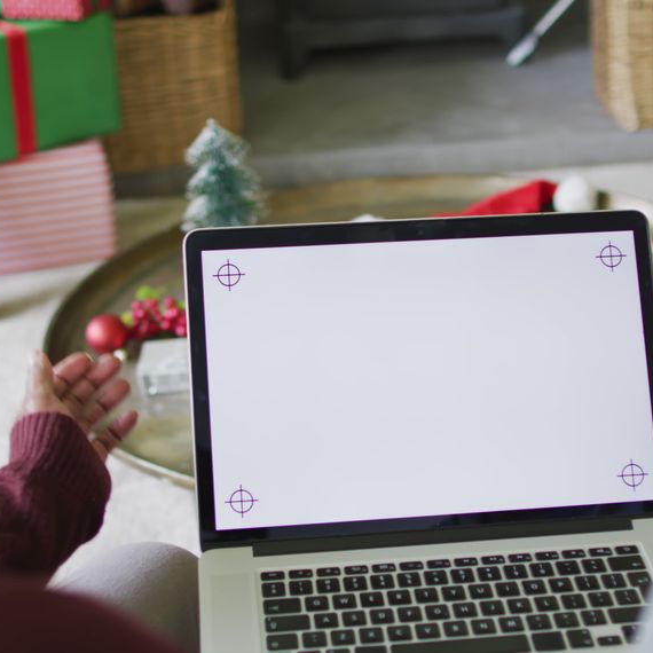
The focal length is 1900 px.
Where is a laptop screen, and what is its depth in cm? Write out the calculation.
Pixel: (426, 378)
Endpoints: (207, 390), (645, 368)
Apparent size = sqrt((645 - 207)**2 + (390 - 368)**2) = 439 px
Actual size ~ 33.0 cm
Depth = focal length * actual size / apparent size = 1900 * 33.0 / 439 = 142.8 cm
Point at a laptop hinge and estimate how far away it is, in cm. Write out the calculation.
Pixel: (439, 537)
Endpoints: (257, 548), (631, 522)
Apparent size = sqrt((631 - 257)**2 + (548 - 522)**2) = 375 px
Actual size ~ 27.9 cm
Depth = focal length * actual size / apparent size = 1900 * 27.9 / 375 = 141.4 cm
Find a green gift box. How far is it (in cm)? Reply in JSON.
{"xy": [18, 80], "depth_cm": 260.5}
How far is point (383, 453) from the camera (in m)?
1.425
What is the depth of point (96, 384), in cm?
149.7
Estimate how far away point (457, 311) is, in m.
1.442
